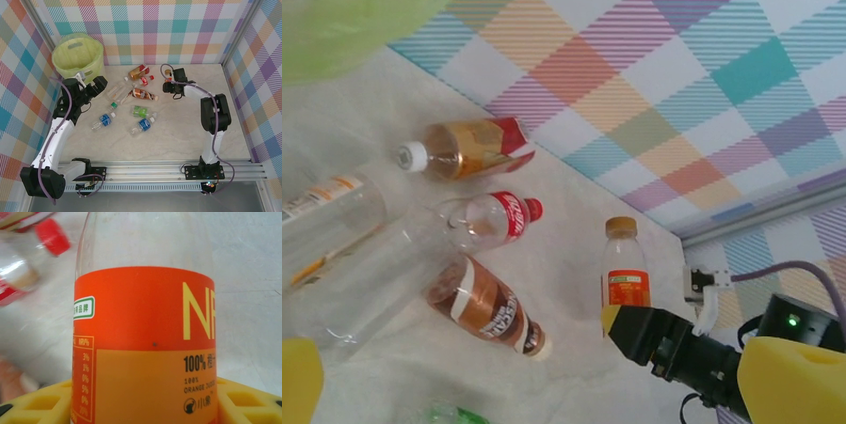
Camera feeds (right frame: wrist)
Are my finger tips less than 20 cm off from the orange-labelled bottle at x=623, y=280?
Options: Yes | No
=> No
